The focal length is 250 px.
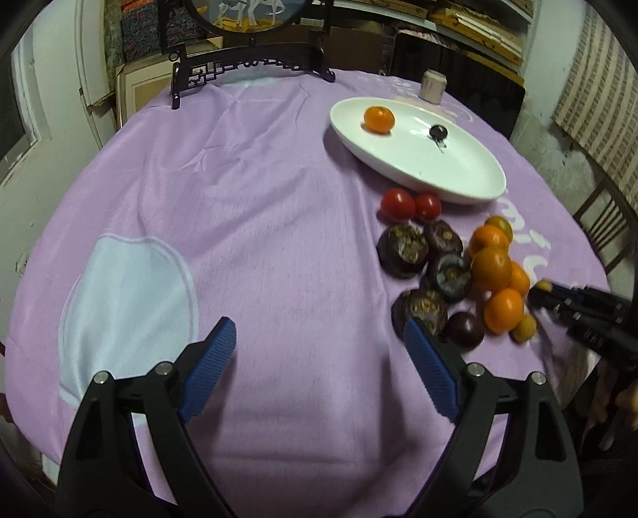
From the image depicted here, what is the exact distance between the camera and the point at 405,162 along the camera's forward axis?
27.2 centimetres

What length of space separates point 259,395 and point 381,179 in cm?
22.9

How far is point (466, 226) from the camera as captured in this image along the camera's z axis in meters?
0.23

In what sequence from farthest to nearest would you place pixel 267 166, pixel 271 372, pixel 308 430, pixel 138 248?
pixel 267 166 → pixel 138 248 → pixel 271 372 → pixel 308 430

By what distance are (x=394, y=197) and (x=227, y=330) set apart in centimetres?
16.7

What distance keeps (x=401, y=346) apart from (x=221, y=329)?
110 millimetres

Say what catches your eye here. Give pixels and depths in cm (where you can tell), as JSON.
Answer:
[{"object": "chair", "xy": [606, 227]}, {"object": "plate", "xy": [458, 175], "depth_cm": 27.9}]

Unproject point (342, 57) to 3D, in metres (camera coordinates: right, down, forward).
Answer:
(0.121, -0.996, 0.952)

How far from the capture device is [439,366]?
0.07 meters

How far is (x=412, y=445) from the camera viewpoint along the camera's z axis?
0.335ft

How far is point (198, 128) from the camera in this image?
0.973 ft

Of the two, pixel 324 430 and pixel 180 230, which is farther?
pixel 180 230

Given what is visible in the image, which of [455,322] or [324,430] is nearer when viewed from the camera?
[324,430]

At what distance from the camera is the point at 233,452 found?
0.307 ft

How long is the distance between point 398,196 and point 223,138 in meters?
0.23

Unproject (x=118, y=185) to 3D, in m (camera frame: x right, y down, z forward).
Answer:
(-0.238, -0.080, 0.210)

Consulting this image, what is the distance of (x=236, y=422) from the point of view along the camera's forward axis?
0.10m

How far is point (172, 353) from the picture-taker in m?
0.12
